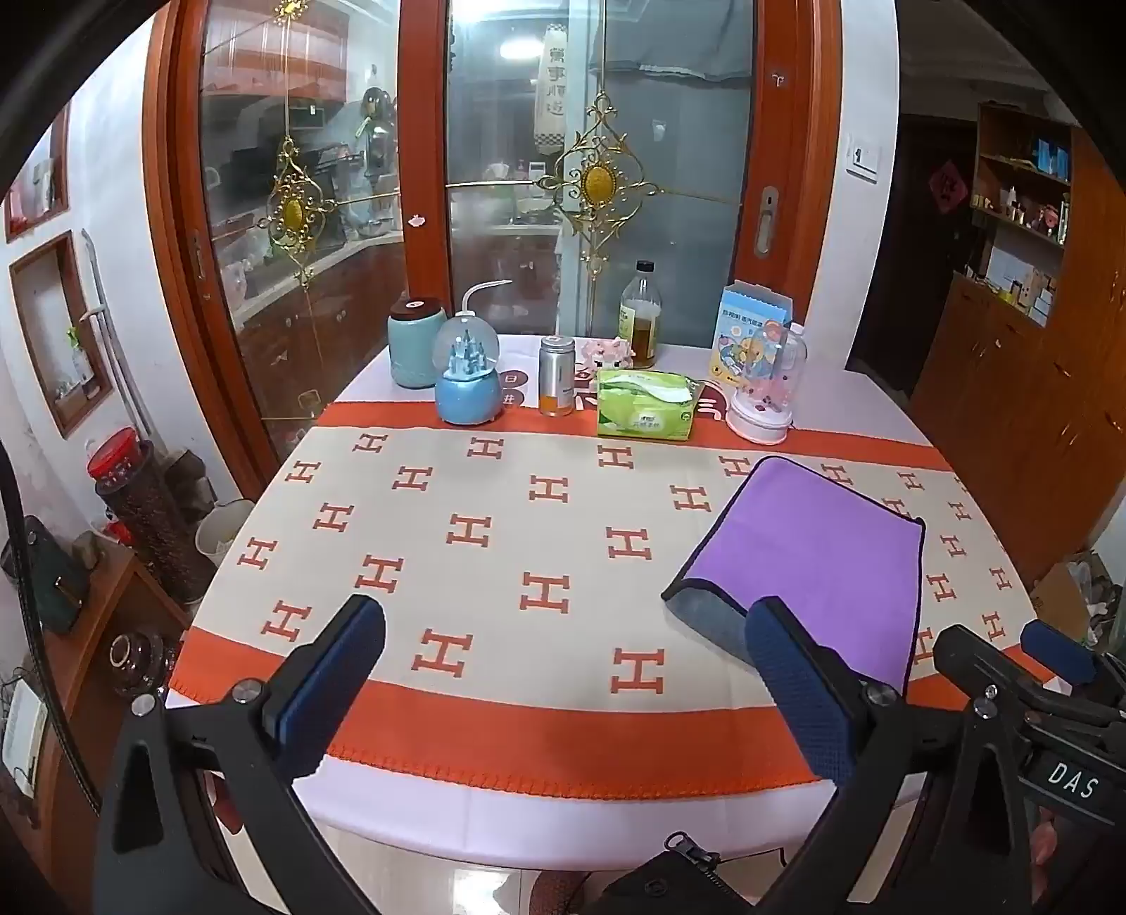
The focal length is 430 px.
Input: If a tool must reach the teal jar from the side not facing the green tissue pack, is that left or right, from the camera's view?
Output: Left.
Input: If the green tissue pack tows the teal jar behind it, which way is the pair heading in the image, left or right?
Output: Right.
